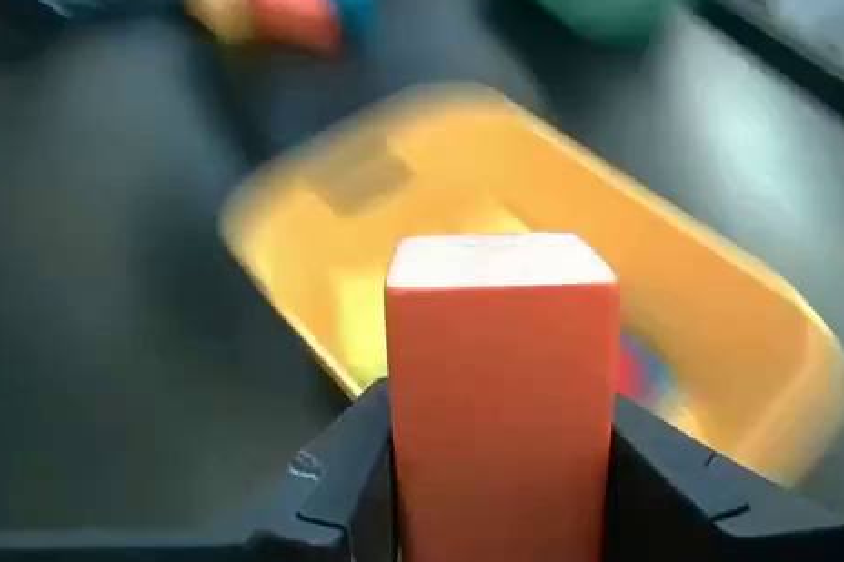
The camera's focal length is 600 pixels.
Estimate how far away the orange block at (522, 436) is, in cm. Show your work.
Physical span: about 2.9 cm
Endpoints: (393, 436), (610, 436)
Apparent span = 610 - 393 = 217 px
Distance from the camera = focal length * physical span / apparent span = 600 * 2.9 / 217 = 8.0 cm
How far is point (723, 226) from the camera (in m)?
0.348
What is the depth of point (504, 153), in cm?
29.0
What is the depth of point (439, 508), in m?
0.082
